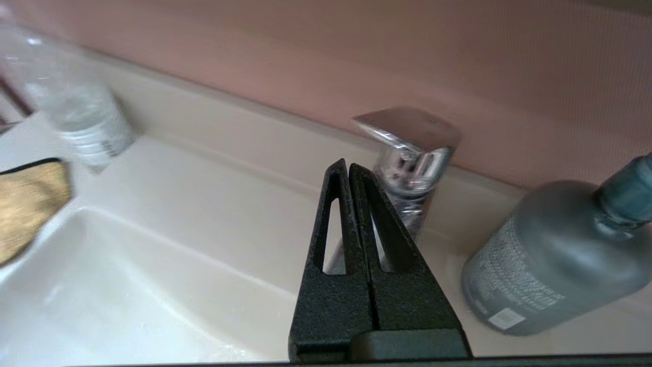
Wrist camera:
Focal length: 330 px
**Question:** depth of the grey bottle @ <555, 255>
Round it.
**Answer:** 18 centimeters.

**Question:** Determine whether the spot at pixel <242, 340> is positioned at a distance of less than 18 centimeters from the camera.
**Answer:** No.

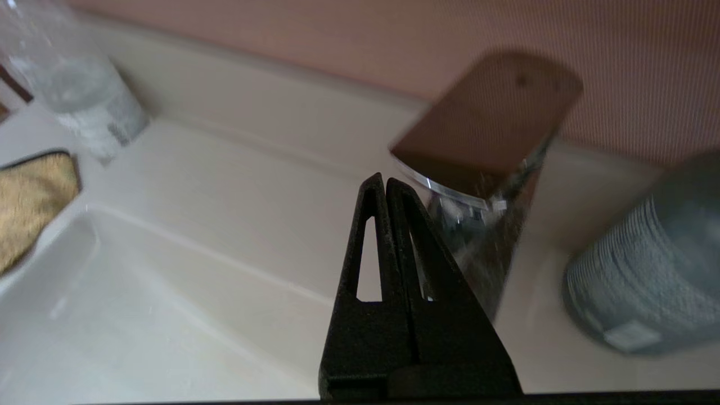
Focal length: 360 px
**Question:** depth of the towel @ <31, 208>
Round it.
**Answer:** 32 centimeters.

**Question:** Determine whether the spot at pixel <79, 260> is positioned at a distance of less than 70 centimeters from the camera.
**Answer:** Yes.

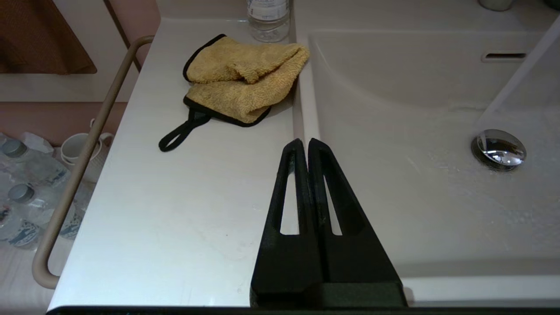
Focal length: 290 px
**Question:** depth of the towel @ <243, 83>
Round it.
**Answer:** 33 centimeters.

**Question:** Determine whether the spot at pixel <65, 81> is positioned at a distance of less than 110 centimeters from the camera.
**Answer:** Yes.

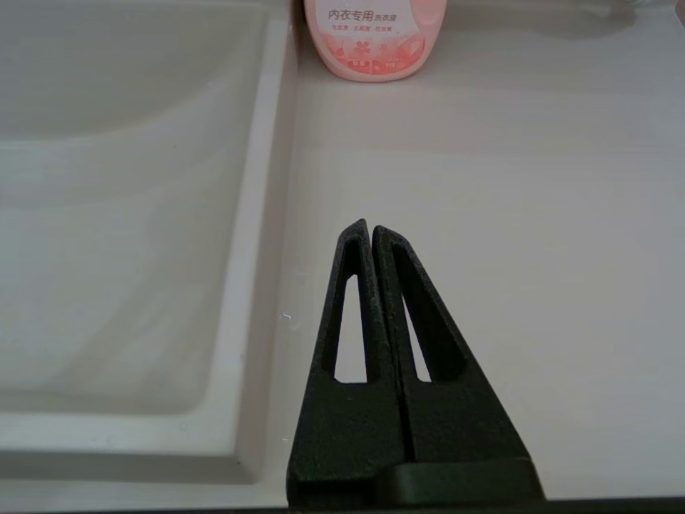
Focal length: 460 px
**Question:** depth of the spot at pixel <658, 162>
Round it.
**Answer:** 35 centimeters.

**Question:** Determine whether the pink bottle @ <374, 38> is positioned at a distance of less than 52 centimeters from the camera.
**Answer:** Yes.

